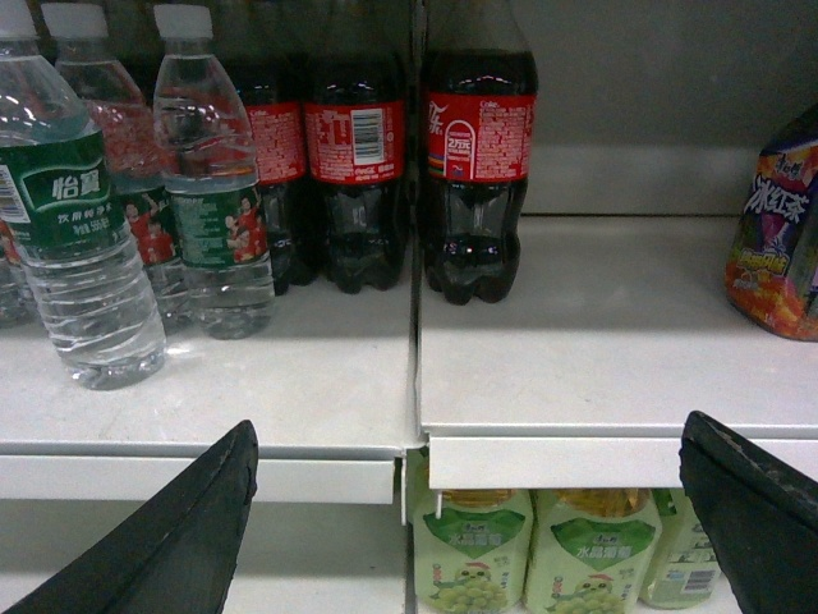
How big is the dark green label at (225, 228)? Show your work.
Real size ~ 5.7 cm
Opposite edges: (179, 232), (264, 225)
Apparent size = sqrt((264 - 179)**2 + (232 - 225)**2) = 85 px
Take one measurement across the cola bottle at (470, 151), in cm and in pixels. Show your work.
Real size ~ 7.3 cm
Opposite edges: (428, 148), (528, 155)
Apparent size = sqrt((528 - 428)**2 + (155 - 148)**2) = 100 px
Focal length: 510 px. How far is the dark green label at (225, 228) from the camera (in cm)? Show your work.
Depth = focal length * real size / apparent size = 510 * 5.7 / 85 = 34.2 cm
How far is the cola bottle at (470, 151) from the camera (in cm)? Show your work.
Depth = focal length * real size / apparent size = 510 * 7.3 / 100 = 37.2 cm
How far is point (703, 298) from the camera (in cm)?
43.4
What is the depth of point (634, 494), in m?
0.406
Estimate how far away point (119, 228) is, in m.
0.304
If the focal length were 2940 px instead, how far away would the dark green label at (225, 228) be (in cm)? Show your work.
Depth = focal length * real size / apparent size = 2940 * 5.7 / 85 = 197.2 cm
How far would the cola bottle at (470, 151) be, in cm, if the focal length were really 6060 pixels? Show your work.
Depth = focal length * real size / apparent size = 6060 * 7.3 / 100 = 442.4 cm
